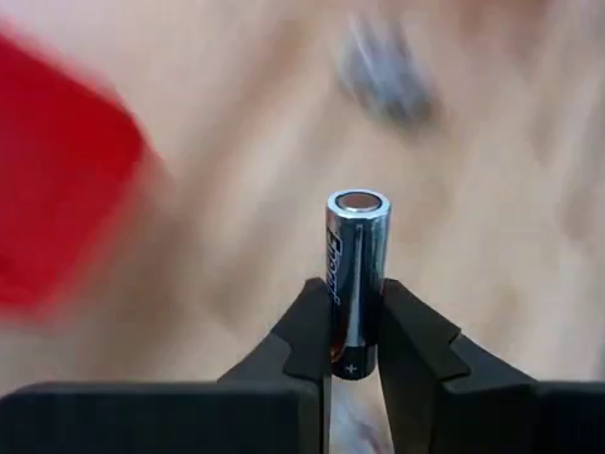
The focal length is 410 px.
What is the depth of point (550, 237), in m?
0.364
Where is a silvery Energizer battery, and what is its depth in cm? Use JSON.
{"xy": [358, 208], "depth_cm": 8.7}
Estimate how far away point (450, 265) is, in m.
0.331
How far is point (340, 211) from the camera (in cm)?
8.6
